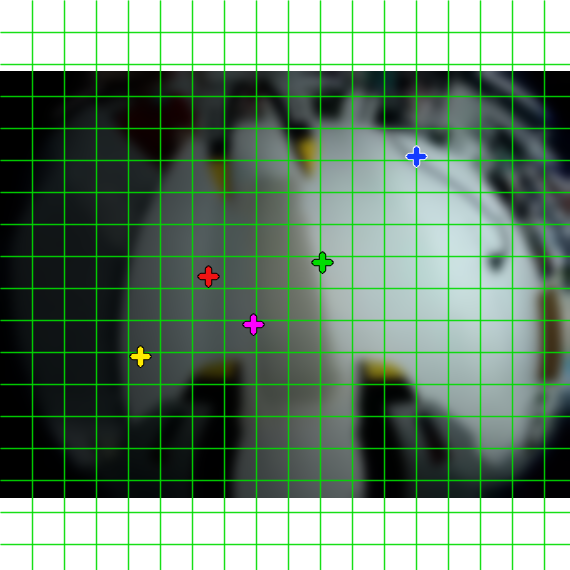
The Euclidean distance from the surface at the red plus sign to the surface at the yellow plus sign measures 0.121 metres.
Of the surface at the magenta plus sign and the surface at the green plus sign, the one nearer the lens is the surface at the magenta plus sign.
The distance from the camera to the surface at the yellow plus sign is 0.136 metres.
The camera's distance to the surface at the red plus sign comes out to 0.178 metres.
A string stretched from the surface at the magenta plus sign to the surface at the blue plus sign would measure 0.557 metres.
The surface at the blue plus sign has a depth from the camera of 0.349 metres.
